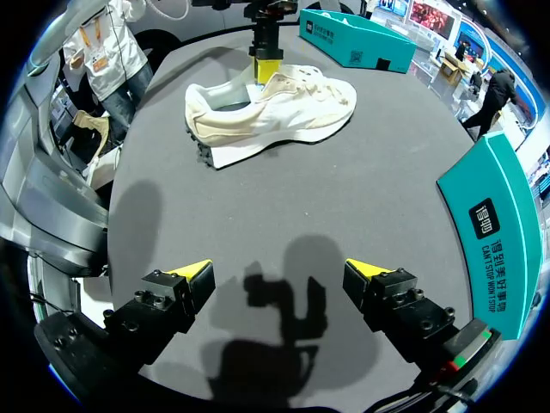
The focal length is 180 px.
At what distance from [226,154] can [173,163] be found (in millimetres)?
106

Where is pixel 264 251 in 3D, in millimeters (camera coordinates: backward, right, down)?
(-214, -18, 65)

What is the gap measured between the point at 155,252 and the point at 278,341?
0.205m

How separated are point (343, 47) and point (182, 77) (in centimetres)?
48.7

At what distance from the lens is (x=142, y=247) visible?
21.5cm

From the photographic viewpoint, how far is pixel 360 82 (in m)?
0.371

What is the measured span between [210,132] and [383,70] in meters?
0.582

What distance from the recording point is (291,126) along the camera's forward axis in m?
0.247

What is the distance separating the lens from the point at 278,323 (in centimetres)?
17.6

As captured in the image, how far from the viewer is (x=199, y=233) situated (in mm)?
225

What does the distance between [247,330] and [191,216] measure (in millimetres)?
170

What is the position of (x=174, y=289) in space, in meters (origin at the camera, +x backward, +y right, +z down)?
(-0.065, -0.047, 0.041)

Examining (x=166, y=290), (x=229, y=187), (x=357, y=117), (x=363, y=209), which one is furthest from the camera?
(x=357, y=117)

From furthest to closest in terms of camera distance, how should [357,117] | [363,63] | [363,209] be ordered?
[363,63] > [357,117] > [363,209]

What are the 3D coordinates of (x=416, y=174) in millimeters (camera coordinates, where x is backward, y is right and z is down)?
(-254, 244, -42)

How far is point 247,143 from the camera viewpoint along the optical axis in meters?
0.259

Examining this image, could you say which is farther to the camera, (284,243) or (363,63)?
(363,63)

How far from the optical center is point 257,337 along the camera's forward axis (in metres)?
0.168

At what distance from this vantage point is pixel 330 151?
0.897ft

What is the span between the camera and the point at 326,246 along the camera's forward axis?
21.4 centimetres

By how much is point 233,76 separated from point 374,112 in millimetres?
356

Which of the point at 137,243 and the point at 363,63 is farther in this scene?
the point at 363,63

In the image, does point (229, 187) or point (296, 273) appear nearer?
point (296, 273)
